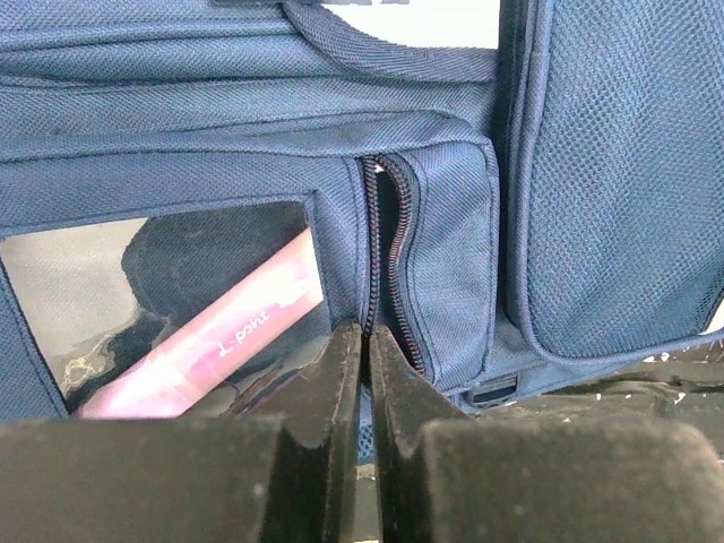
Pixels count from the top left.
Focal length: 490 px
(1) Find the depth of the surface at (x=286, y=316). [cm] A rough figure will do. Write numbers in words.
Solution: Sixteen centimetres.
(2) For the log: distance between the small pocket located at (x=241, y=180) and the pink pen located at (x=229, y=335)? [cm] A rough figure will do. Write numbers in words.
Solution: Five centimetres.
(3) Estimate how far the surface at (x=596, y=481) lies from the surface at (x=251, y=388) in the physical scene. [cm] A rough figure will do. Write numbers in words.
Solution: Fifteen centimetres.
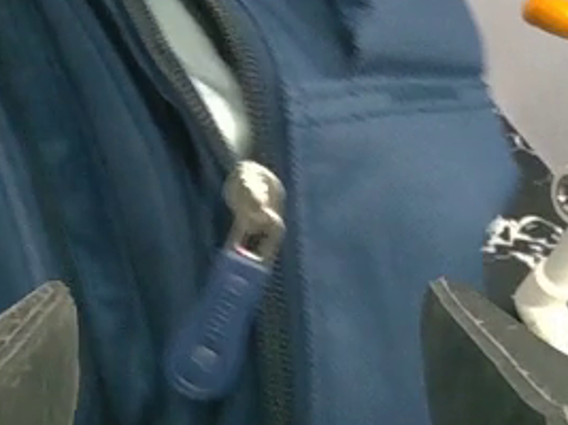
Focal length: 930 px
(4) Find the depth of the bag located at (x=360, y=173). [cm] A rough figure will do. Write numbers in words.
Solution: Eighteen centimetres.
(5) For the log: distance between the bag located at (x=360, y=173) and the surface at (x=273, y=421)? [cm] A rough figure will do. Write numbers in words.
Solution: Five centimetres.
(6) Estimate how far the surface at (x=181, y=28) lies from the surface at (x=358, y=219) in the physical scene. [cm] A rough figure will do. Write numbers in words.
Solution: Five centimetres.
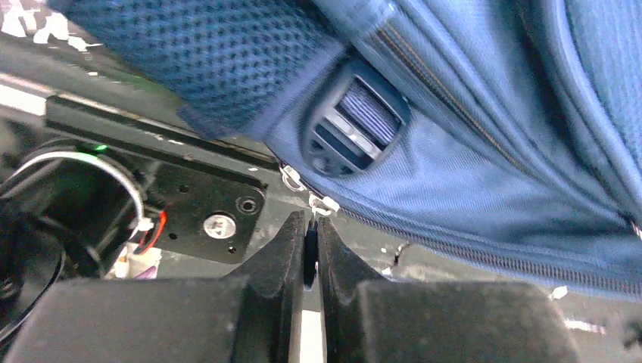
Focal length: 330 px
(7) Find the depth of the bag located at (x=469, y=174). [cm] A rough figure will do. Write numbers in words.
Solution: Eighteen centimetres.
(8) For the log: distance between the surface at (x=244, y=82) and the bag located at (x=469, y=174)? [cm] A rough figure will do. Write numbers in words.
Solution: Thirteen centimetres.
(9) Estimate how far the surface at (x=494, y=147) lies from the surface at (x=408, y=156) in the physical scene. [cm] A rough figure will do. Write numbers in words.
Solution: Four centimetres.
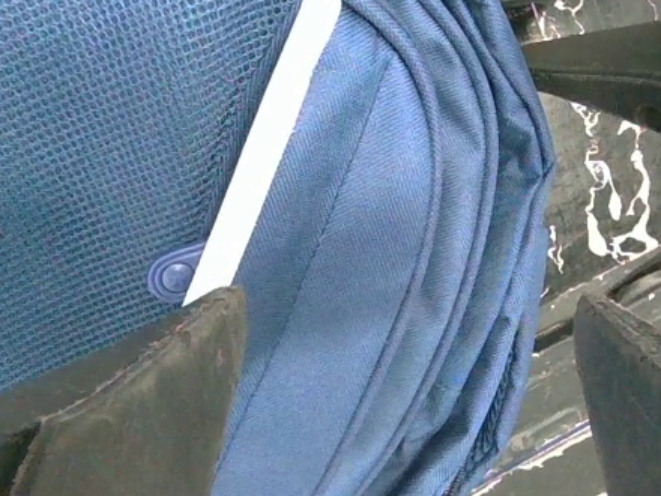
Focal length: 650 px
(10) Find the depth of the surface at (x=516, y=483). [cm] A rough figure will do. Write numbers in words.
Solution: Thirty-seven centimetres.
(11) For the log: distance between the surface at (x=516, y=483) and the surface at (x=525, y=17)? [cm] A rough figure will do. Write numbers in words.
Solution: Twenty-six centimetres.
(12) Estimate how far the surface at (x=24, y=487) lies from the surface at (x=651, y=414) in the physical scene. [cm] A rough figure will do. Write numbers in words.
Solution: Eight centimetres.
